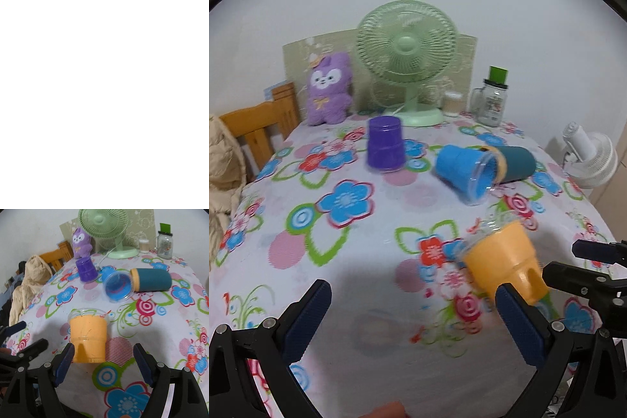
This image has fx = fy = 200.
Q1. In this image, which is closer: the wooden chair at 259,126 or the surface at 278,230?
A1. The surface at 278,230, it seems.

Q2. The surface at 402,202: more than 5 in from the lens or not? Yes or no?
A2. yes

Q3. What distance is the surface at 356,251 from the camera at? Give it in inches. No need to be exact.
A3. Roughly 8 in.

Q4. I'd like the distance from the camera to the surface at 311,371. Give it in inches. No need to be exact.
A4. Looks like 4 in.

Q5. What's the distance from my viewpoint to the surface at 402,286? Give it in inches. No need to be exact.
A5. Depth: 7 in.

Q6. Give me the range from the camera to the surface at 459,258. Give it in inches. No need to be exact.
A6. Somewhere near 8 in.

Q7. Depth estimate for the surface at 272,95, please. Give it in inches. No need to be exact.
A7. 16 in, roughly.

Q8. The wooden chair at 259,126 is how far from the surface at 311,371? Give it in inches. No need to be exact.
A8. Looks like 28 in.

